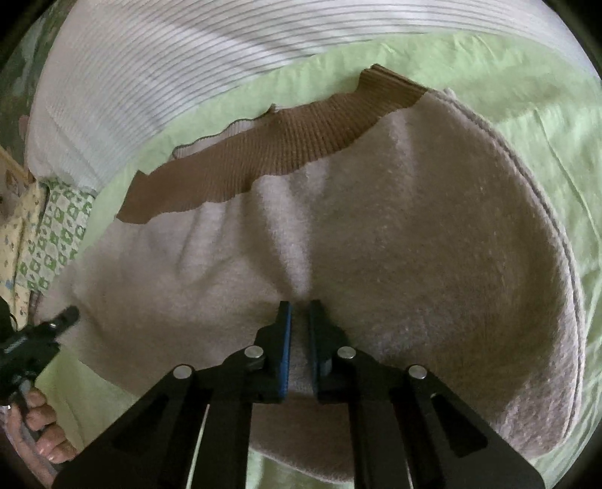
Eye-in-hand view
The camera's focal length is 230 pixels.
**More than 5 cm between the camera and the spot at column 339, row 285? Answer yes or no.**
Yes

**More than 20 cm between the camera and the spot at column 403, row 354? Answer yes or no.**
No

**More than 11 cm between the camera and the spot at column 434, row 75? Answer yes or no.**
Yes

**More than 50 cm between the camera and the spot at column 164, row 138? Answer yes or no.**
No

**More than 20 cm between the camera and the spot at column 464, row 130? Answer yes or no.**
No

